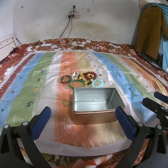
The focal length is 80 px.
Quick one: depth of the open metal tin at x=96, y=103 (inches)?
11.2 inches.

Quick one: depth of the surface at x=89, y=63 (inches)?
22.1 inches.

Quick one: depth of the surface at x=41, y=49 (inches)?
30.6 inches.

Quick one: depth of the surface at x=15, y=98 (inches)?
9.5 inches.

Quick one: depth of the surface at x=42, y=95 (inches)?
11.0 inches.

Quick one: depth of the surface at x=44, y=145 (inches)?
5.2 inches.

